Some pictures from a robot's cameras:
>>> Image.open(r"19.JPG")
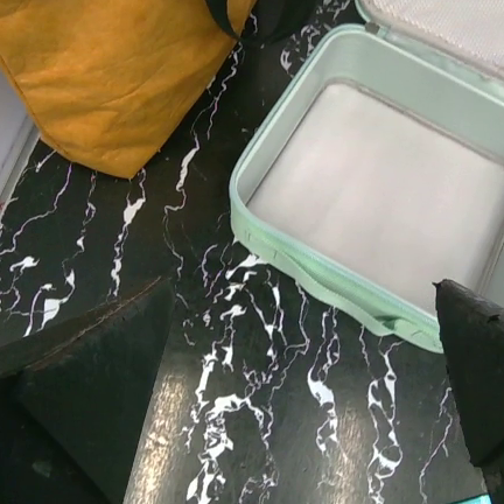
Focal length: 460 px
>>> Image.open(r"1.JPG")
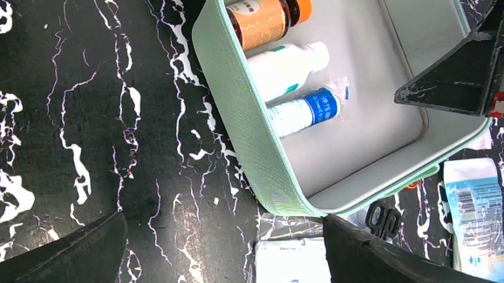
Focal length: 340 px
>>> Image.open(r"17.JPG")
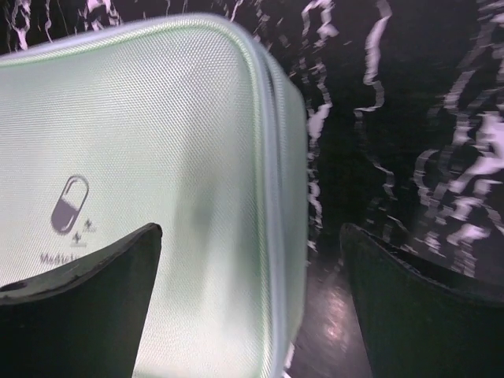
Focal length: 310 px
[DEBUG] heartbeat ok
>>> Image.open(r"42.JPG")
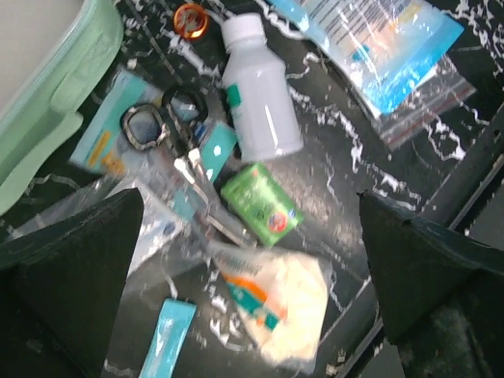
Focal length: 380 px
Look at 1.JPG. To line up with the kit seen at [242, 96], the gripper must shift right.
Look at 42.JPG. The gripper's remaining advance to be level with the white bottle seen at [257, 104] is 10.4 centimeters.
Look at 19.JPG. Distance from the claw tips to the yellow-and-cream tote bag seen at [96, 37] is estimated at 26.1 centimeters.
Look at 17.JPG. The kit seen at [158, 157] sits 6.8 centimeters from the gripper's fingertips.
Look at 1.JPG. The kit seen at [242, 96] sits 27.8 centimeters from the camera.
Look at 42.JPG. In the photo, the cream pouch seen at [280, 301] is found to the right of the gripper.
